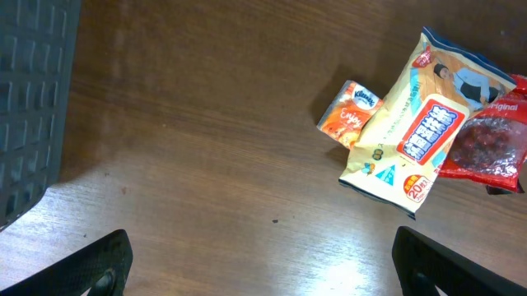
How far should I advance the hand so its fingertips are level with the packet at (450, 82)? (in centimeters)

24.6

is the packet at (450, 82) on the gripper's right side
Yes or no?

Yes

